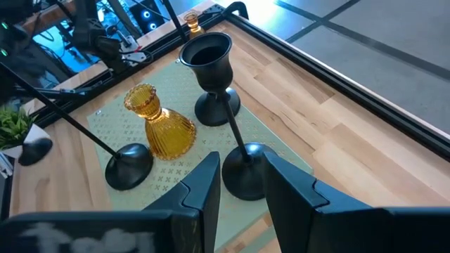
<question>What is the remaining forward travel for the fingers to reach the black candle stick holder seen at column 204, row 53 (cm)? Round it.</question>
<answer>5 cm</answer>
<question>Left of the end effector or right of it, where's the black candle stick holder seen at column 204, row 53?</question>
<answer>Left</answer>
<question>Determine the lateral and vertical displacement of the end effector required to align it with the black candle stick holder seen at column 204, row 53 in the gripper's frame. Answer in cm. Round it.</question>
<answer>2 cm to the left and 5 cm up</answer>
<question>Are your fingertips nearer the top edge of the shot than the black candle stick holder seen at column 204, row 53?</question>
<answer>No</answer>
